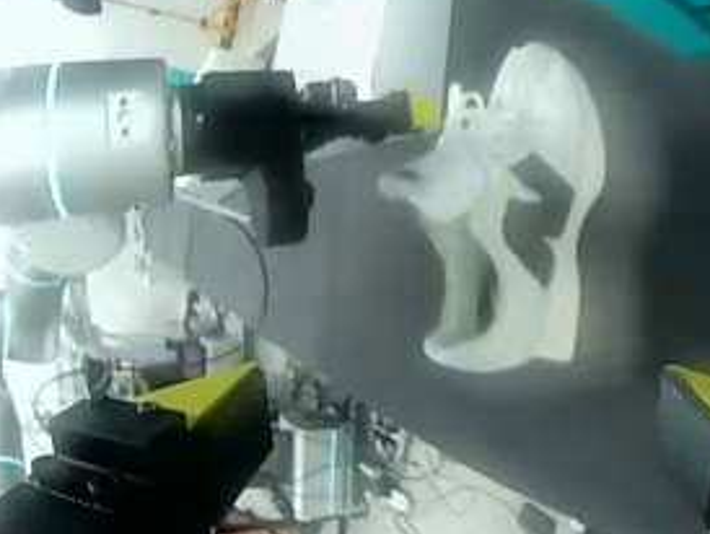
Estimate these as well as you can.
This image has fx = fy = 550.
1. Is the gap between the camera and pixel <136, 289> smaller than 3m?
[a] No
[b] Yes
a
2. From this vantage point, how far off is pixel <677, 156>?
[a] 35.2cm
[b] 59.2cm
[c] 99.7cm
a
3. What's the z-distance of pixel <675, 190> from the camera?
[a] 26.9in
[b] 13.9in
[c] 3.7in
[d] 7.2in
b
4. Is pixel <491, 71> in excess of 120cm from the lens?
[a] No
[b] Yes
a
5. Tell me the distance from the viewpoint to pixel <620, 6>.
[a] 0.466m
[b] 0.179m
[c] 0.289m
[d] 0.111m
c
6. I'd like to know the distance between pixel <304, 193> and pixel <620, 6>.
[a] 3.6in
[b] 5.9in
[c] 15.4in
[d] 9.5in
d
